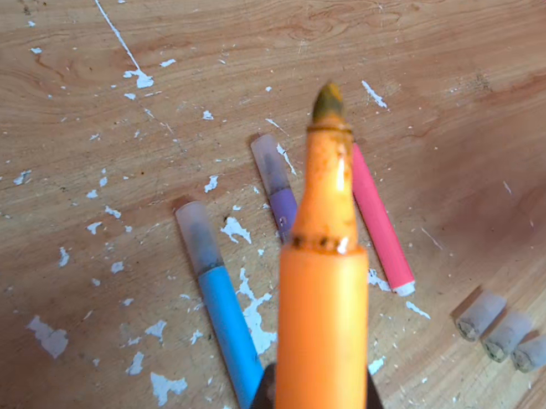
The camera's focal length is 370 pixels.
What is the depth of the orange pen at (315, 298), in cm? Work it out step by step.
Actual span ≈ 1.4 cm
Opposite edges: (279, 298), (367, 300)
Apparent span = √((367 − 279)² + (300 − 298)²) = 88 px
Depth = focal length × actual span ÷ apparent span = 370 × 1.4 ÷ 88 = 5.9 cm
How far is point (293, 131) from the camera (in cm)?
26.1
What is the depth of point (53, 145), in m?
0.20
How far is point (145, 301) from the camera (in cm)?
18.5
